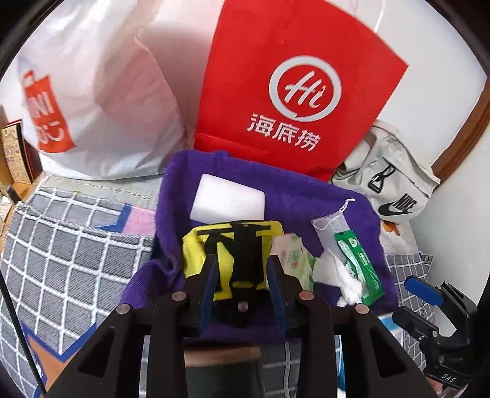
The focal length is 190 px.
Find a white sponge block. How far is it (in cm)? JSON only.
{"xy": [227, 199], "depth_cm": 20.5}
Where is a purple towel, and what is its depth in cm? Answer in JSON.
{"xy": [306, 196], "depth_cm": 28.6}
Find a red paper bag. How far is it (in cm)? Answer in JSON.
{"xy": [294, 92], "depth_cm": 17.5}
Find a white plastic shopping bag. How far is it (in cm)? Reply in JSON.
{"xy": [101, 101], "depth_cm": 10.0}
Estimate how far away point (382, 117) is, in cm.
28.9
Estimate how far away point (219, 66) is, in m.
0.156
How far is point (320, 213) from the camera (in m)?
0.284
